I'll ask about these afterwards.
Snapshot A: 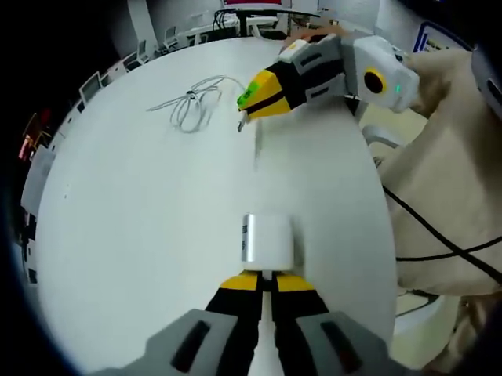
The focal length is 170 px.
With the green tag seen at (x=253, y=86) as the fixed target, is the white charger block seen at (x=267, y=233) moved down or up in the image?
up
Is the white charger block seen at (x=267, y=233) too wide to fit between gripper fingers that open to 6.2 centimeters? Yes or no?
no
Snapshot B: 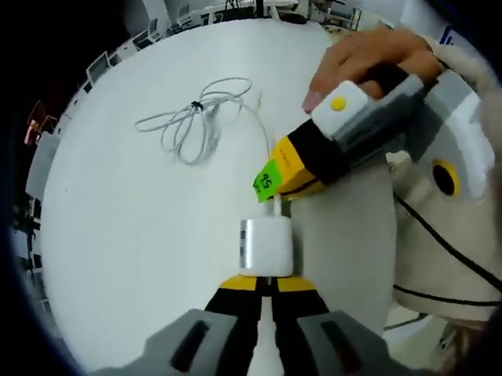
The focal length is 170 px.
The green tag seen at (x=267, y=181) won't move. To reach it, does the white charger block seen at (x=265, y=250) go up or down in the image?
up
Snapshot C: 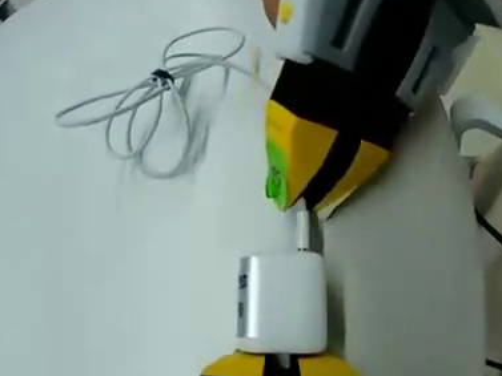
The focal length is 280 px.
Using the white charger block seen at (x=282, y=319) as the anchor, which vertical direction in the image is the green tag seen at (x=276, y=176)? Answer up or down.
up
